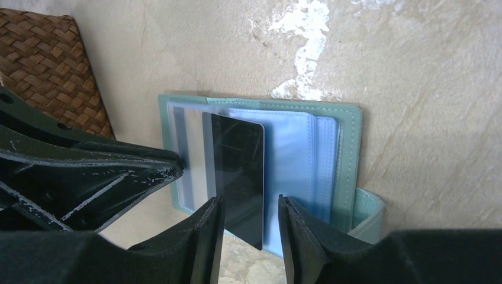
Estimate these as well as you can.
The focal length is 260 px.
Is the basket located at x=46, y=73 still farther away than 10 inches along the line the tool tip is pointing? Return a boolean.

False

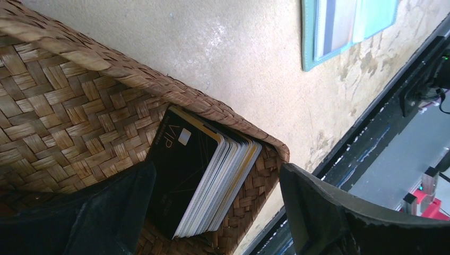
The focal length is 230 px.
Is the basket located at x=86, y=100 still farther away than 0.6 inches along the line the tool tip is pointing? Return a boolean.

True

